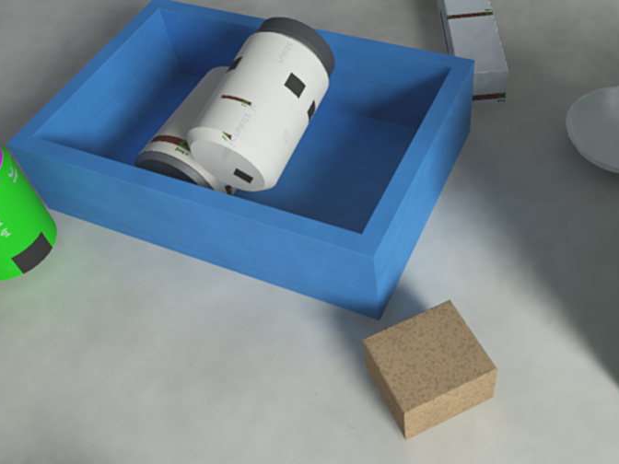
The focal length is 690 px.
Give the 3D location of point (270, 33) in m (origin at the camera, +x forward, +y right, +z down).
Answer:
(0.480, -0.027, -0.138)

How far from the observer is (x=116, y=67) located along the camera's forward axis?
0.59 metres

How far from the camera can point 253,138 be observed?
1.469 feet

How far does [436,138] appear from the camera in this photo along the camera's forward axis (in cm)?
48.0

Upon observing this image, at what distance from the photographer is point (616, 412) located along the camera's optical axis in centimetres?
41.4

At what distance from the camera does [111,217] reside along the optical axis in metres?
0.55

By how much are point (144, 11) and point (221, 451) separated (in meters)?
0.39

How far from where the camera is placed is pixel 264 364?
46.8 cm

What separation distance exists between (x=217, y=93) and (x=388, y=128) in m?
0.18

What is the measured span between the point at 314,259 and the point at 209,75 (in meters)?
0.19

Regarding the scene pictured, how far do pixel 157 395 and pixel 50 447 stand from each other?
0.07 meters

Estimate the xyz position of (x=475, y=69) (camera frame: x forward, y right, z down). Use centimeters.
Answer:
(57.2, 14.0, -13.7)

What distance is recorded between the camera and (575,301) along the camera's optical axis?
46.5 centimetres

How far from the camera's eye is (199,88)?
544 millimetres

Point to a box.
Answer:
(429,368)

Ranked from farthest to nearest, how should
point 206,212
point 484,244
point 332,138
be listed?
point 332,138 → point 484,244 → point 206,212

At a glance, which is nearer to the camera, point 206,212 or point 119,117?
point 206,212
